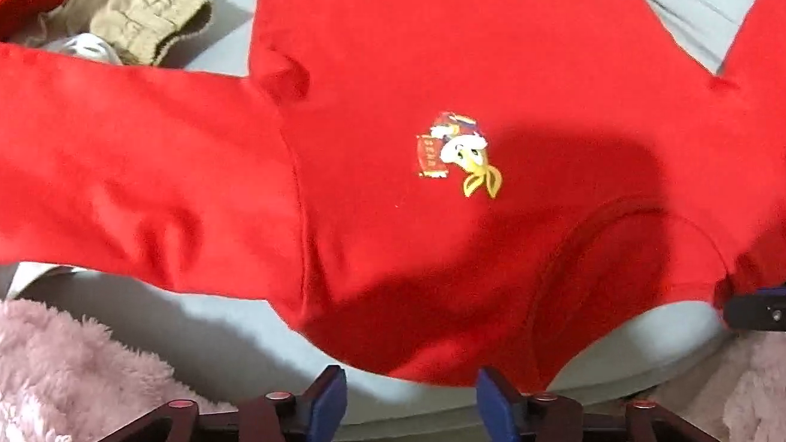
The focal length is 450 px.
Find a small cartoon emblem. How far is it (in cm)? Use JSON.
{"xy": [453, 139], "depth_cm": 22.3}
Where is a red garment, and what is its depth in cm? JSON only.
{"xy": [656, 180], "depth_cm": 23.2}
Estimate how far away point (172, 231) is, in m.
0.182
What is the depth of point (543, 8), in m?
0.297
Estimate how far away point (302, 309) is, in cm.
18.2
